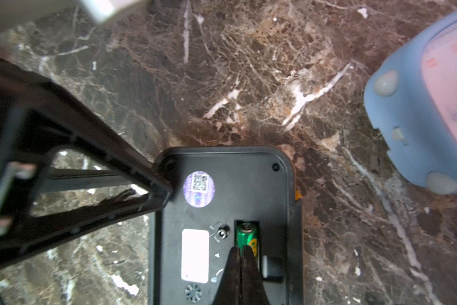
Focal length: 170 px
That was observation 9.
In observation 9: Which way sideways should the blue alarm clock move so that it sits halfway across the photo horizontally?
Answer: left
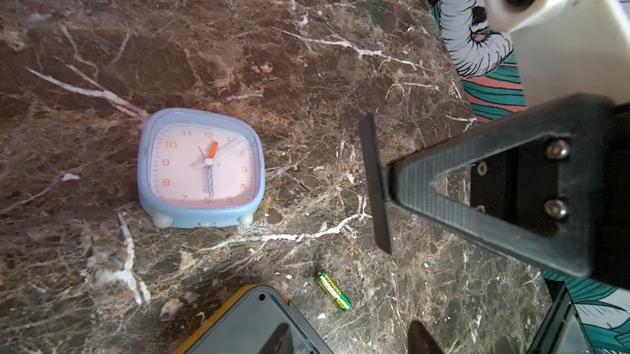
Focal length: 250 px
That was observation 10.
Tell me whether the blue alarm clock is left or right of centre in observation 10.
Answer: left
